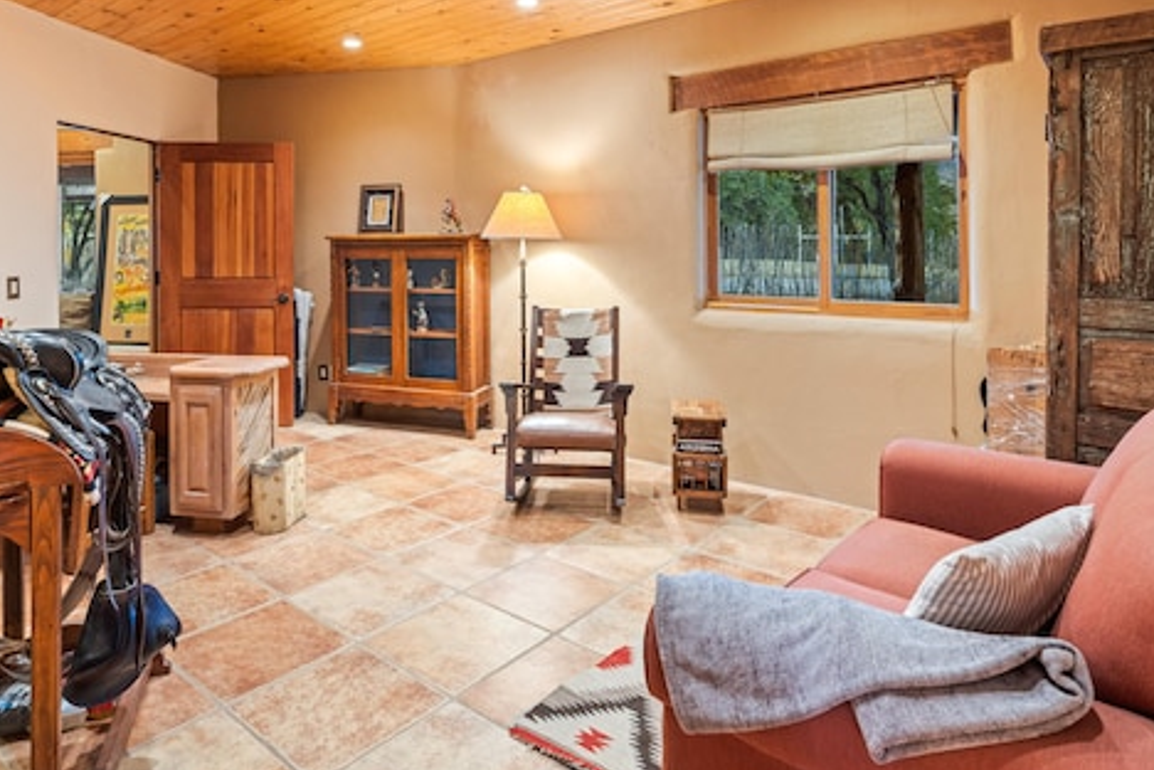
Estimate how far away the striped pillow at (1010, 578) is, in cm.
113.4
